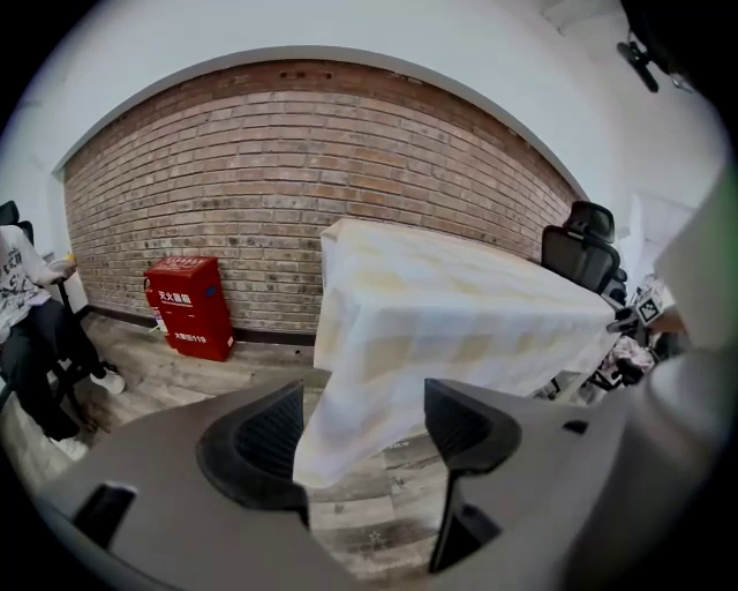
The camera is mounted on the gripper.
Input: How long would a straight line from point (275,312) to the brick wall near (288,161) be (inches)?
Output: 29.9 inches
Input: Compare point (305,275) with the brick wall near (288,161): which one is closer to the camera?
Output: The brick wall near (288,161)
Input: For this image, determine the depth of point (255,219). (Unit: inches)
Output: 26.5 inches
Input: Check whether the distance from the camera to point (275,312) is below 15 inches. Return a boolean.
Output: False
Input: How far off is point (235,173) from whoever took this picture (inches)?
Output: 22.0 inches
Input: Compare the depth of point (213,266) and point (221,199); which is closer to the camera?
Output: Point (221,199)
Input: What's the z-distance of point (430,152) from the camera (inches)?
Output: 25.1 inches
